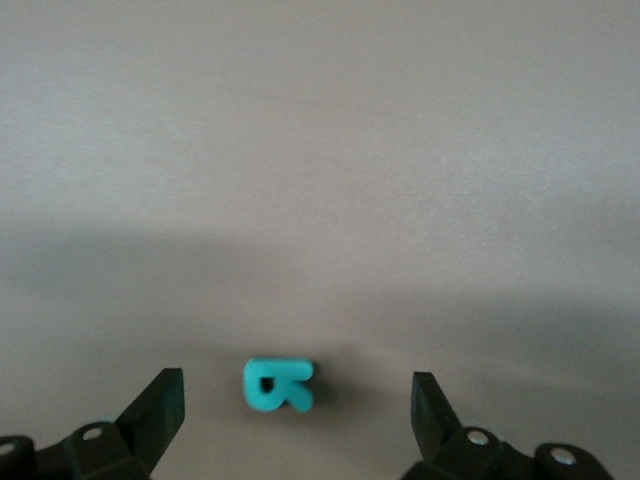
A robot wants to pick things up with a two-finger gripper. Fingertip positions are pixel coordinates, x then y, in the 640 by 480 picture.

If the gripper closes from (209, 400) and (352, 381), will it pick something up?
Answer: Yes

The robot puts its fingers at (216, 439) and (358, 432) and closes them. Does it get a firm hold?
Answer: No

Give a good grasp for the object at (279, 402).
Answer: [[278, 425], [279, 336]]

